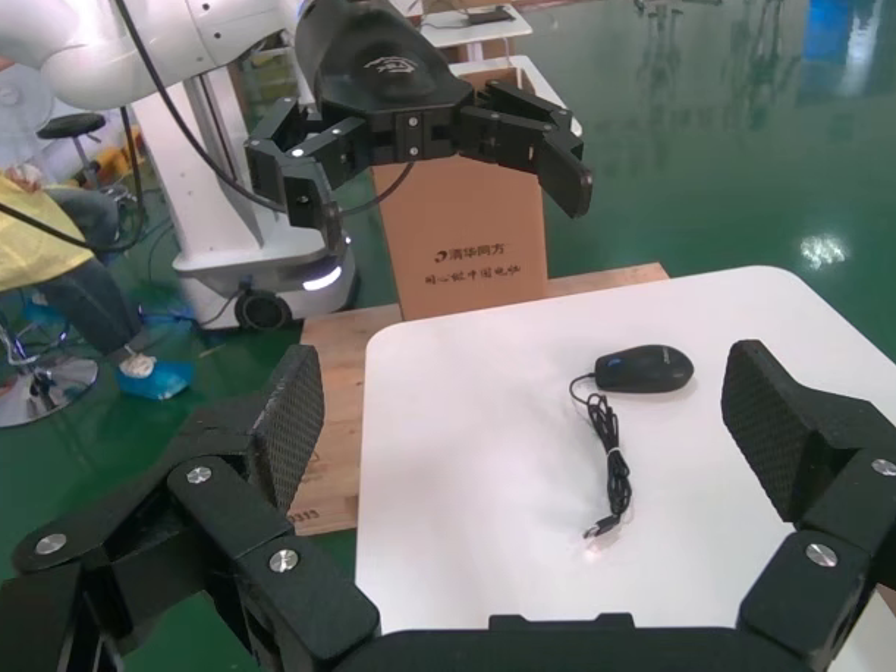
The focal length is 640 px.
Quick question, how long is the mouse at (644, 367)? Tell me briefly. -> It comes to about 10.4 cm.
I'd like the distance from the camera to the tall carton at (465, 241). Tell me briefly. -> Somewhere near 155.2 cm.
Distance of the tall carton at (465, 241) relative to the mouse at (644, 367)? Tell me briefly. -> It's about 93.0 cm.
